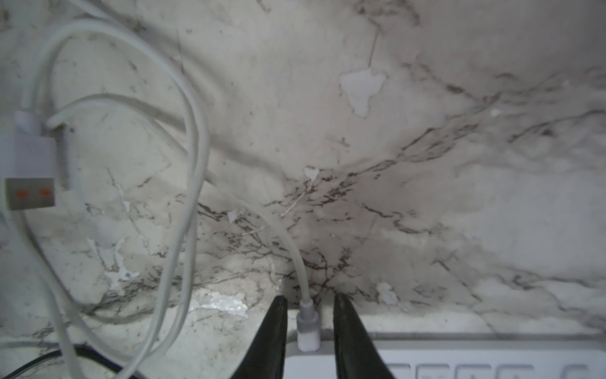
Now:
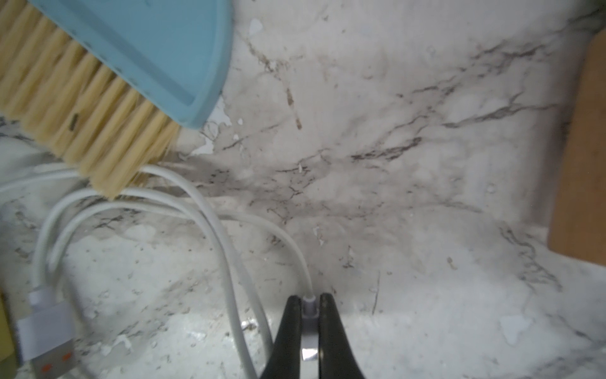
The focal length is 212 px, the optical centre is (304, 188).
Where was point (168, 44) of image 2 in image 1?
out of view
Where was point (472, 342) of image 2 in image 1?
[308, 116]
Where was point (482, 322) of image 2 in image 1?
[315, 85]
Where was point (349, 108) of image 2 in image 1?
out of view
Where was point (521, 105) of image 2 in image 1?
out of view
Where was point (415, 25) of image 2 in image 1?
out of view
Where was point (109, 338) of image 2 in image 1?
out of view
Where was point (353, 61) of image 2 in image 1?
out of view
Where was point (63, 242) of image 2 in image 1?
out of view
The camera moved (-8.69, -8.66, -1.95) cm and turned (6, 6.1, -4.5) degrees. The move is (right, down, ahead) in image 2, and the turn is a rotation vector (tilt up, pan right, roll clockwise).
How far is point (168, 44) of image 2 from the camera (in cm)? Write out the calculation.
Same point in image 1: out of view, so can't triangulate
Estimated depth ≈ 7.8 cm
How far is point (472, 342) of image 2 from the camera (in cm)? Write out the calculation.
Same point in image 1: (308, 116)
Lens distortion: small, but non-square pixels can throw off triangulation
Estimated depth ≈ 10.2 cm
